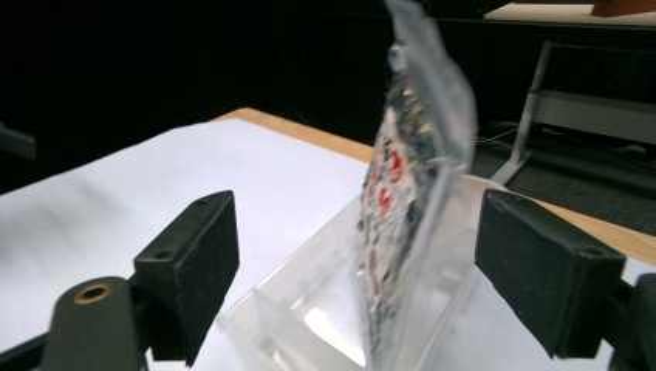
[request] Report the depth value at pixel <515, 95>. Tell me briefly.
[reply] Somewhere near 1.87 m.
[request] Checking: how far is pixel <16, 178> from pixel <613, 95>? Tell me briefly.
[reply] About 2.41 m apart.
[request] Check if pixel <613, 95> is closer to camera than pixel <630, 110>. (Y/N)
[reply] N
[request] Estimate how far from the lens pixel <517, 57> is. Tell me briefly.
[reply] About 1.76 m from the camera.
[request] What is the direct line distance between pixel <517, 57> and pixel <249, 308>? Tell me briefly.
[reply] My estimate is 1.99 m.
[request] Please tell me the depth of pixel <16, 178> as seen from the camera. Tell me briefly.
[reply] The camera is 1.08 m from pixel <16, 178>.
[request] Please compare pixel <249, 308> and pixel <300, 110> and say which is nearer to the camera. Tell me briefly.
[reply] Pretty sure it's pixel <249, 308>.
